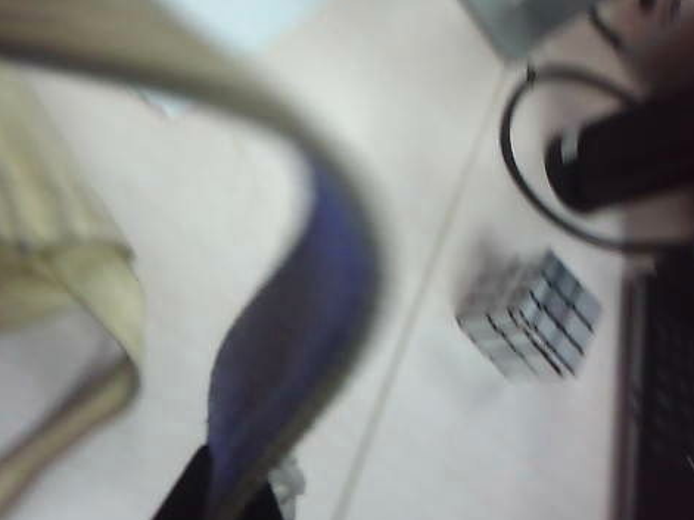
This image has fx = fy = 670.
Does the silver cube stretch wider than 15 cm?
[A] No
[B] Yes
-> A
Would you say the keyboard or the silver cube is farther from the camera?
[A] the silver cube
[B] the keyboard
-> B
